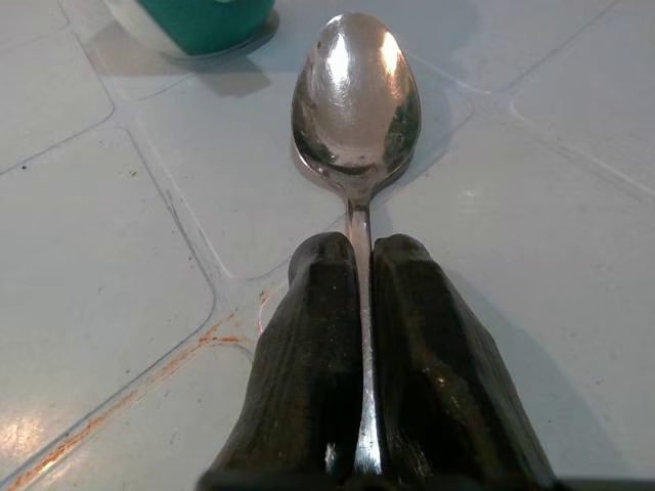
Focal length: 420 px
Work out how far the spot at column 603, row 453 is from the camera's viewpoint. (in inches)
3in.
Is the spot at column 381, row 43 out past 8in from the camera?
Nope.
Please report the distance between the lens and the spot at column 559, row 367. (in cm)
9cm.
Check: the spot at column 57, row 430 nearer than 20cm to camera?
Yep.
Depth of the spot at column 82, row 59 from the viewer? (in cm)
18cm.
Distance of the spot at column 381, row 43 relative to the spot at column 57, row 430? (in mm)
130mm.
